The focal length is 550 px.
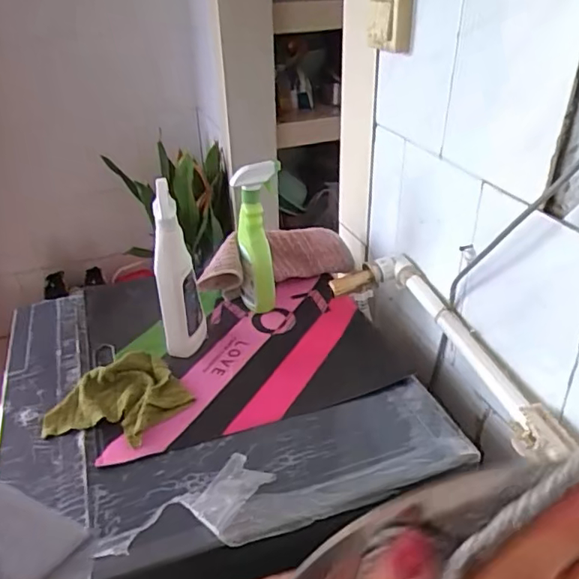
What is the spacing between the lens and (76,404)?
2.409ft

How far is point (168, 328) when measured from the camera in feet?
2.615

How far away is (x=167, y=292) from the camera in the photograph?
768mm

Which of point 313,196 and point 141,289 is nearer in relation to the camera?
point 141,289

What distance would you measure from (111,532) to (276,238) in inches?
21.43

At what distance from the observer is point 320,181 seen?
2.095m

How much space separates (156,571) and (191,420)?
202 millimetres

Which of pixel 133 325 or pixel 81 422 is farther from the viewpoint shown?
pixel 133 325

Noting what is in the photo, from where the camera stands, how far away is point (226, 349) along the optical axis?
0.851 meters

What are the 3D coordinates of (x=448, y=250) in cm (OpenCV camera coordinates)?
(22.7, -5.5, 78.4)

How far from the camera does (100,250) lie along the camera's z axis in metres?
2.048

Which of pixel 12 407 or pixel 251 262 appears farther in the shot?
pixel 251 262

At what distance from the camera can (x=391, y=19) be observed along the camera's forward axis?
2.520 ft

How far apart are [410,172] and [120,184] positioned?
136.7cm

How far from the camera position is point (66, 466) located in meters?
0.668

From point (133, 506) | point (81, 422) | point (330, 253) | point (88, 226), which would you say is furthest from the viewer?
point (88, 226)

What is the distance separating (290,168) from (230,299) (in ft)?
4.015

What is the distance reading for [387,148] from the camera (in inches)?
35.28

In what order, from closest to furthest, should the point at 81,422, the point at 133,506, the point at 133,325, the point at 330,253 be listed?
1. the point at 133,506
2. the point at 81,422
3. the point at 133,325
4. the point at 330,253

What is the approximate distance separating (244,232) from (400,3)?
0.391m

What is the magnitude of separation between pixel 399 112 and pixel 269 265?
308 millimetres

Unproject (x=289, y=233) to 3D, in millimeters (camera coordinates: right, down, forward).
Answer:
(-1, -98, 969)

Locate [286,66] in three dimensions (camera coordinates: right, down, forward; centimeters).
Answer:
(-0.8, -70.8, 174.7)
